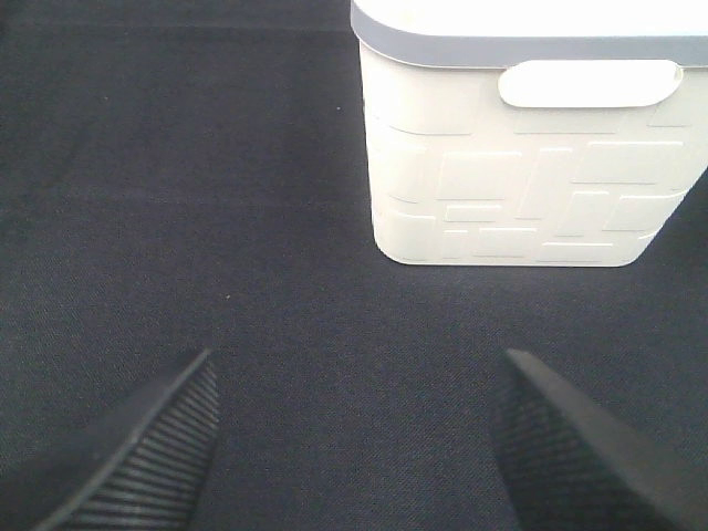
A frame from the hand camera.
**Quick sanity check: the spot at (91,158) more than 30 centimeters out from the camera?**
Yes

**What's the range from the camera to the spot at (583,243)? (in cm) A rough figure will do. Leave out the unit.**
42

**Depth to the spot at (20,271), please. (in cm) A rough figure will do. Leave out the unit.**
44

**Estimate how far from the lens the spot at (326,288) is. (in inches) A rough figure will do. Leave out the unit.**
17

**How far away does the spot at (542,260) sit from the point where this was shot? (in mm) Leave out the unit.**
438

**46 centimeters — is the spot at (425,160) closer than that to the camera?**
Yes

